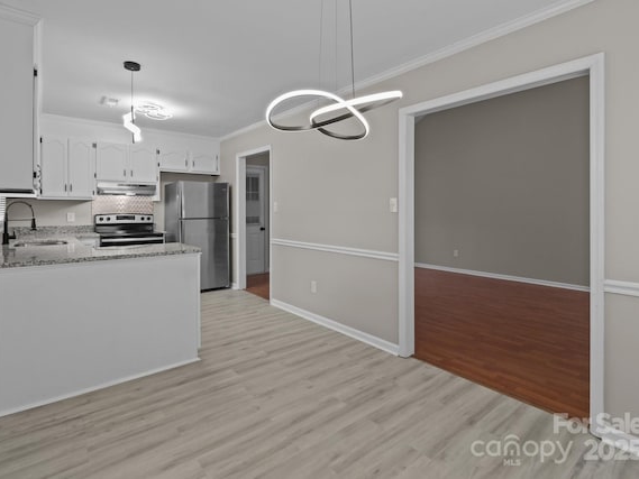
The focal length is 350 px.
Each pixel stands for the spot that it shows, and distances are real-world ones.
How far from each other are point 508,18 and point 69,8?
2.85 m

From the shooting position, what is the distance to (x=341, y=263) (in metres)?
3.83

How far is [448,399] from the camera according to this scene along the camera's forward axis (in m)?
2.42

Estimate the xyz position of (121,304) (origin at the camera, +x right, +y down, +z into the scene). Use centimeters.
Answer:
(-148, 49, 259)

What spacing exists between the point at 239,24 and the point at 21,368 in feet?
8.87

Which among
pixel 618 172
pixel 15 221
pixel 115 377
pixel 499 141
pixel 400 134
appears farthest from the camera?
pixel 499 141

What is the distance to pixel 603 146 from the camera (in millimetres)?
2017

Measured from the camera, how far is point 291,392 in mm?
2493

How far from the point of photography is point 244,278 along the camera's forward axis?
5.86m

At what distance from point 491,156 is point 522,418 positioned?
5.24 meters

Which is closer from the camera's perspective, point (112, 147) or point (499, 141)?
point (112, 147)

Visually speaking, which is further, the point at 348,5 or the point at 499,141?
the point at 499,141

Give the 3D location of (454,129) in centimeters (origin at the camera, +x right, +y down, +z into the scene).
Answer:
(261, -214, 690)

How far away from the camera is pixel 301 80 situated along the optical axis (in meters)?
3.48

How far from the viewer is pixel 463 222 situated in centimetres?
681

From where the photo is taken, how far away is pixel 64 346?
2353mm

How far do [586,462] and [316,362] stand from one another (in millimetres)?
1819

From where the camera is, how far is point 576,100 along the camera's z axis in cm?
536

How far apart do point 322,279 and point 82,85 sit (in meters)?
3.26

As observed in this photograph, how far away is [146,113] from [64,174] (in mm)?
1786

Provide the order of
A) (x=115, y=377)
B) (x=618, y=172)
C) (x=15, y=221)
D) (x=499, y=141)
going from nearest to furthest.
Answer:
(x=618, y=172) → (x=115, y=377) → (x=15, y=221) → (x=499, y=141)

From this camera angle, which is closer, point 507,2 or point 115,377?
point 507,2

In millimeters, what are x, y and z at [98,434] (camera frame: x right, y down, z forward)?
(-1269, 1121, 1979)
